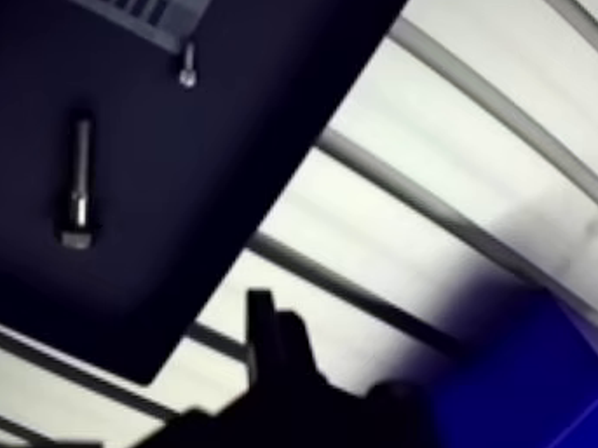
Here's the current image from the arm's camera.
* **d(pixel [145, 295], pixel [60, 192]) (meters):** 0.055
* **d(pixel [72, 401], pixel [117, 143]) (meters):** 0.133
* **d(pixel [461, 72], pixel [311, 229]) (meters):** 0.086
